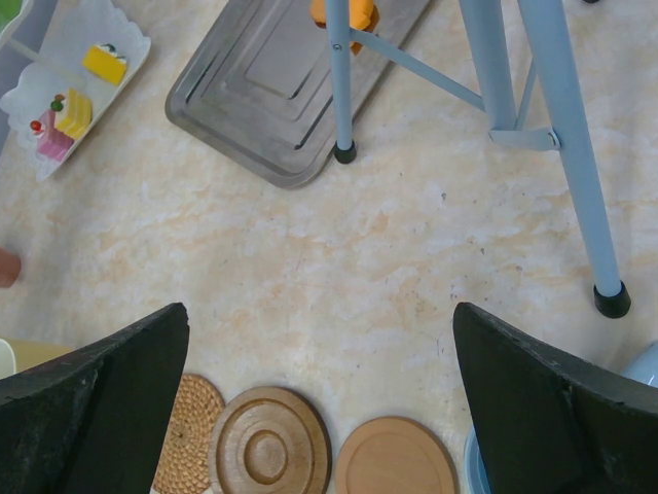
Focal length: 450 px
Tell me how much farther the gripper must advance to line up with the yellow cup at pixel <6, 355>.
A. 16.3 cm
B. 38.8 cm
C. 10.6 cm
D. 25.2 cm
C. 10.6 cm
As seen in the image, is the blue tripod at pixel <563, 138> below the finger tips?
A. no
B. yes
A. no
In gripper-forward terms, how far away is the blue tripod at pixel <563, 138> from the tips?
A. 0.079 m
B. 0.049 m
A. 0.079 m
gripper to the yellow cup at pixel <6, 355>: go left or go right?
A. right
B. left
B. left
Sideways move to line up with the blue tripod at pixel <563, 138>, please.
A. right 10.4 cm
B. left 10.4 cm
A. right 10.4 cm
